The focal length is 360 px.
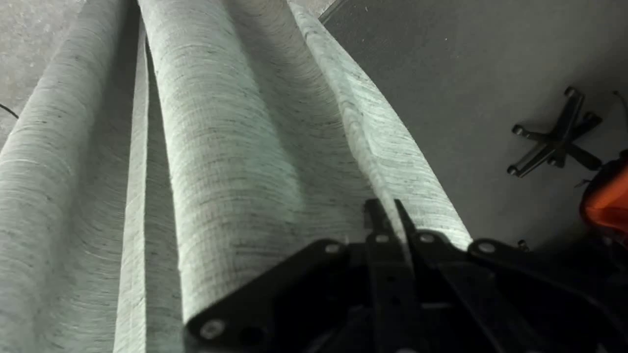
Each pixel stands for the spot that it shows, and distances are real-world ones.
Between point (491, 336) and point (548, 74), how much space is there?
2453 mm

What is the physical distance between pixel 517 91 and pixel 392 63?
92.6 centimetres

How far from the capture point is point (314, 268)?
0.109 meters

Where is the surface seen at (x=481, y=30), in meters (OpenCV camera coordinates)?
(0.781, -0.690, 1.688)

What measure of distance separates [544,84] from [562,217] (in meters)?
1.783

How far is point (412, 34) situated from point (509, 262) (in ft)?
5.336

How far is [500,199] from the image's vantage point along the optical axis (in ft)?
8.967

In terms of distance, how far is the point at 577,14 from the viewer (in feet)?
5.998

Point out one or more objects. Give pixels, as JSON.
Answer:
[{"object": "curtain", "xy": [230, 147]}]

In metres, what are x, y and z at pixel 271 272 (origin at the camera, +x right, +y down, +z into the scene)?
(-0.013, 0.029, 0.109)

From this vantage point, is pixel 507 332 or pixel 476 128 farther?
pixel 476 128

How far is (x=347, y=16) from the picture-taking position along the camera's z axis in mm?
1403

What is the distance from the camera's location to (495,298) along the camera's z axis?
0.296 feet

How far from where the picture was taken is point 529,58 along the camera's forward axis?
1926mm

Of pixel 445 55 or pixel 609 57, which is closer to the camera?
pixel 445 55

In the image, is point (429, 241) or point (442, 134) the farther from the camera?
point (442, 134)

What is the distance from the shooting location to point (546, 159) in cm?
253.0

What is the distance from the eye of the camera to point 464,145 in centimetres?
219.3
